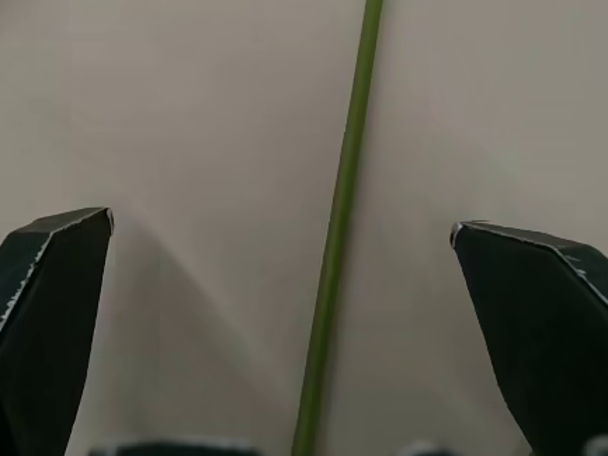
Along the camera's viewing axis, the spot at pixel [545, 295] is 0.078 meters out.
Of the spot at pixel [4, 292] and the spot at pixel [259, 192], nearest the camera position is the spot at pixel [4, 292].
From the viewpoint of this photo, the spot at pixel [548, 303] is 0.078 meters away.
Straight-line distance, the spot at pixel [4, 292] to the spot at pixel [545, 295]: 0.068 meters.
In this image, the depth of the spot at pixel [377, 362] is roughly 0.108 meters.
